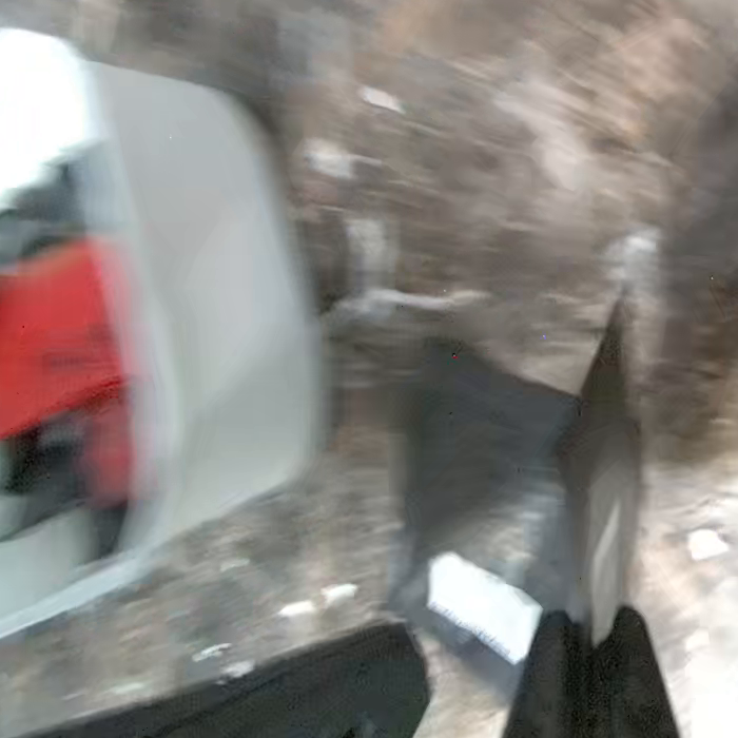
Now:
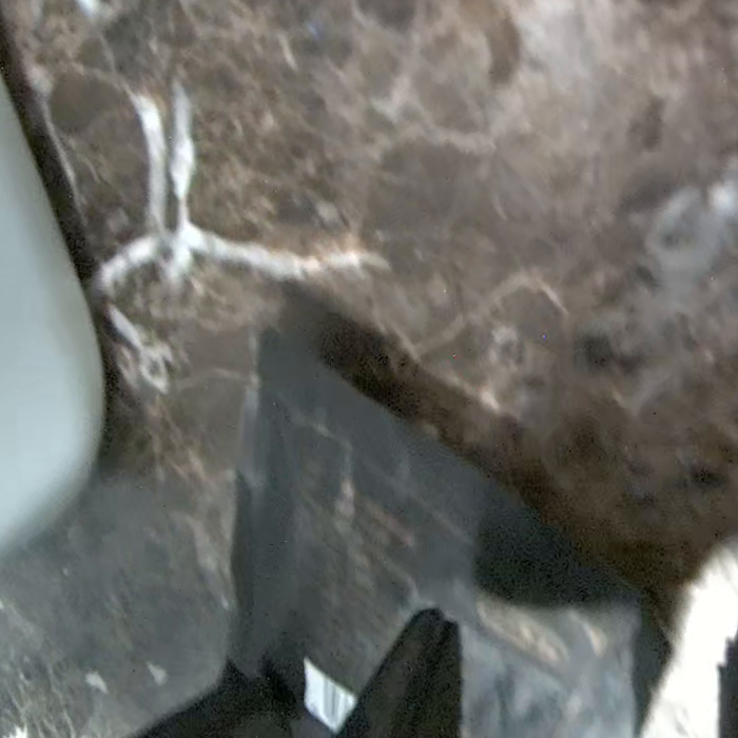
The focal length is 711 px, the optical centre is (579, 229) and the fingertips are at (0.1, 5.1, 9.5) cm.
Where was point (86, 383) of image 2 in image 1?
[324, 382]
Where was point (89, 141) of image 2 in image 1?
[326, 246]
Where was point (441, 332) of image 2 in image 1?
[509, 329]
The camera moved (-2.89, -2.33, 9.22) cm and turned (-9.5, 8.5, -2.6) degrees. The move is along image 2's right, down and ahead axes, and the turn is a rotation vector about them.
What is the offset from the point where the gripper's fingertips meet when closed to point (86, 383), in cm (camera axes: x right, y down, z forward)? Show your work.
Same point in image 1: (324, 382)
Lens distortion: small
Corrected for the turn = (324, 382) rotated by (9.5, -8.5, 2.6) degrees = (200, 253)
Disparity in y = 253 - 383 = -130 px
Pixels from centre = 253 - 229 = 24 px
Depth = (focal length · move down - pixels from centre · move ahead) / disparity = (711 · (-2.33) - 24 · 9.22) / (-130) = (-1656.63 - 221.28) / (-130) = -1877.91 / (-130) = 14.4 cm
Right of the camera ≈ -10.0 cm
Down from the camera ≈ 2.9 cm
From the fingertips = (right, down, depth) - fingertips = (-10.0, 2.9, 14.4) - (0.1, 5.1, 9.5) = (-10.1, -2.2, 4.9) cm
Is that point where the fingertips would close? no
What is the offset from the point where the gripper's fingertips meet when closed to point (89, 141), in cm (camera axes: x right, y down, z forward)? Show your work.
Same point in image 1: (326, 246)
Lens distortion: small
Corrected for the turn = (326, 246) rotated by (9.5, -8.5, 2.6) degrees = (198, 109)
Disparity in x = 198 - 89 = 109 px
Pixels from centre = 198 - 579 = -381 px
Depth = (focal length · move right - pixels from centre · move ahead) / disparity = (711 · (-2.89) - (-381) · 9.22) / 109 = (-2054.79 - (-3512.82)) / 109 = 1458.03 / 109 = 13.4 cm
Right of the camera = (x - centre x) · depth / focal length = (89 - 579) · 13.4 / 711 = -9.2 cm
Down from the camera = (y - centre y) · depth / focal length = (141 - 229) · 13.4 / 711 = -1.7 cm
From the fingertips = (right, down, depth) - fingertips = (-9.2, -1.7, 13.4) - (0.1, 5.1, 9.5) = (-9.3, -6.8, 3.9) cm
Is that point where the fingertips would close? no
